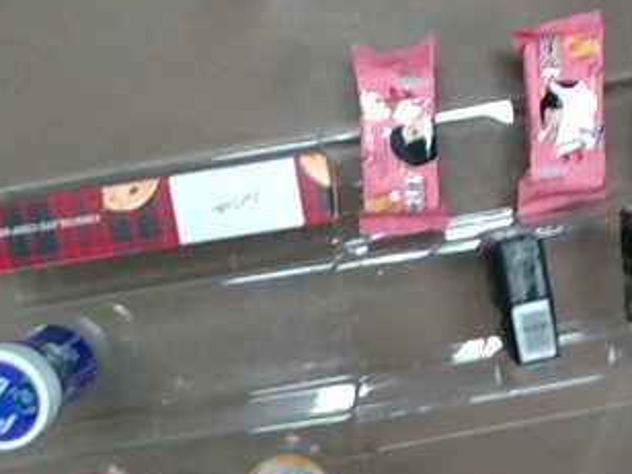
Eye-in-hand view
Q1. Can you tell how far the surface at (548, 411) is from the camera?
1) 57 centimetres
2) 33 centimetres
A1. 1)

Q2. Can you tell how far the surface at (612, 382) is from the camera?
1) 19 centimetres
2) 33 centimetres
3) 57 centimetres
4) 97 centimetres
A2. 3)

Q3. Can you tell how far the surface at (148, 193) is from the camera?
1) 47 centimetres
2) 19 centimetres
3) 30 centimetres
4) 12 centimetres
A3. 1)

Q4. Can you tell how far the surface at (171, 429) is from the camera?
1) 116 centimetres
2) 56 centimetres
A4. 2)

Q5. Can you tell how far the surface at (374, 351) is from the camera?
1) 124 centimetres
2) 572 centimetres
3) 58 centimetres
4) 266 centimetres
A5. 3)

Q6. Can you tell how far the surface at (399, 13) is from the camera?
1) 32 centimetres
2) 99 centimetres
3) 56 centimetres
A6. 3)

